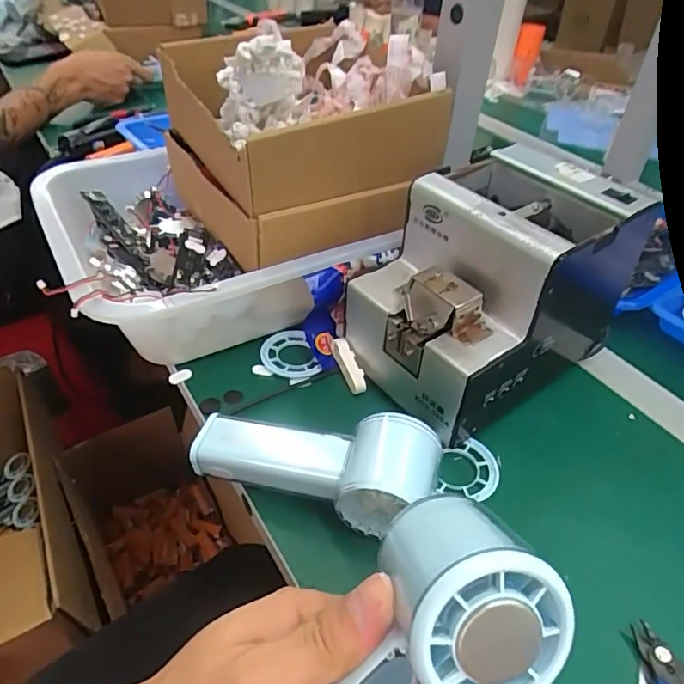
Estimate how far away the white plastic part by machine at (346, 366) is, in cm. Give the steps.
Edge pixels: (336, 338), (362, 393)
True size ≈ 4.8 cm
Apparent size = √((362 − 336)² + (393 − 338)²) = 61 px
Focal length ≈ 540 px
Distance = focal length × true size ÷ apparent size = 540 × 4.8 ÷ 61 = 42.5 cm
